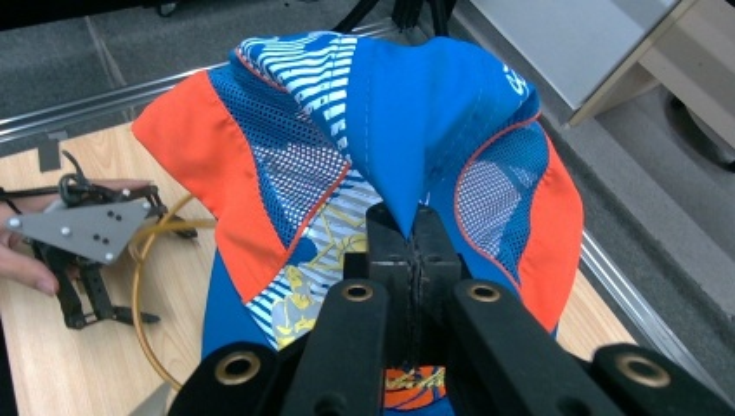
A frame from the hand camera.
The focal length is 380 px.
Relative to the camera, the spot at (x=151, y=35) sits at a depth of 1.358 meters.
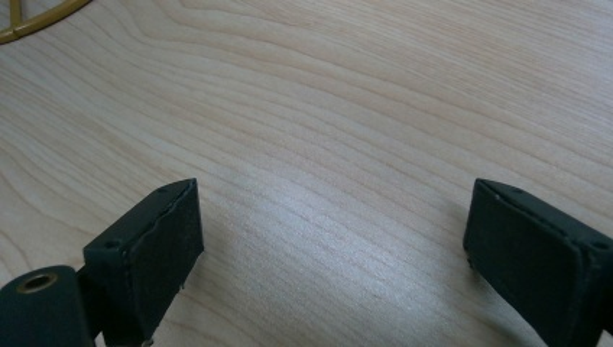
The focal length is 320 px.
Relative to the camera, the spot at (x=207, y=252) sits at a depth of 0.106 meters.
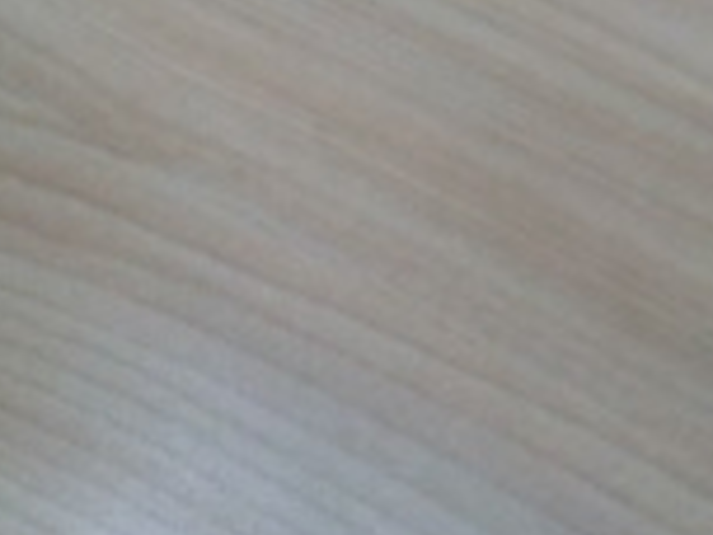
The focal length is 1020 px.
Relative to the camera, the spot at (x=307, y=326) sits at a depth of 0.191 meters.
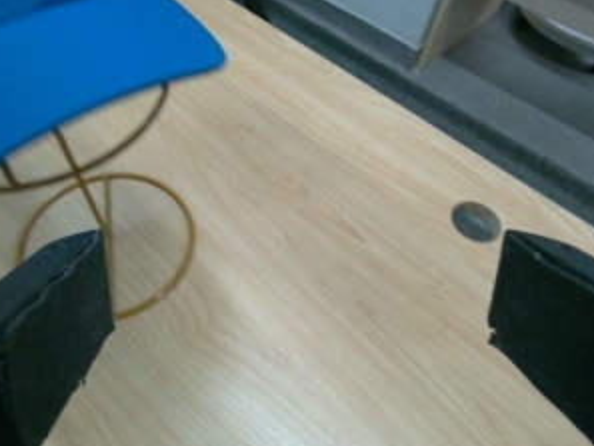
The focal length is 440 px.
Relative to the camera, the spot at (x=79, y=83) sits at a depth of 0.145 meters.
